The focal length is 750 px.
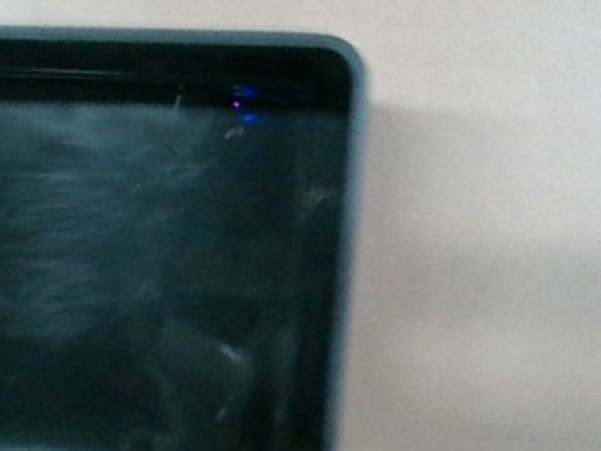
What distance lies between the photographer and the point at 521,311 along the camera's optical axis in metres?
0.338

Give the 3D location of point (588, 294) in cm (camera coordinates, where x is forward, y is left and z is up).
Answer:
(33.8, -12.3, -3.0)

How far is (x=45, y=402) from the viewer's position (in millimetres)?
318

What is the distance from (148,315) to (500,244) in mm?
154

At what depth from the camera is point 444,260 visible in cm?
33.3

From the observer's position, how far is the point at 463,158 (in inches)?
12.87

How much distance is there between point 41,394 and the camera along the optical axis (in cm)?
31.7

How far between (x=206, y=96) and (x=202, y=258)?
0.218ft

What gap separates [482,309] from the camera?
0.336m

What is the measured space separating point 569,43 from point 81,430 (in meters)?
0.265

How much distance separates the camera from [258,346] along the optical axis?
31.7 cm

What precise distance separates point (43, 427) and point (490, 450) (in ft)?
0.664

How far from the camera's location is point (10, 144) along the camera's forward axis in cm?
30.0

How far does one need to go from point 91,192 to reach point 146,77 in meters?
0.054

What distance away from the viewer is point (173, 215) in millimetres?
308

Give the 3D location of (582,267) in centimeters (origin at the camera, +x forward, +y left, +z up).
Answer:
(33.7, -11.9, -1.9)

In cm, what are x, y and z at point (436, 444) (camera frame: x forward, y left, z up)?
(34.4, -6.1, -10.0)

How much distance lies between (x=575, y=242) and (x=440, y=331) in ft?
0.221
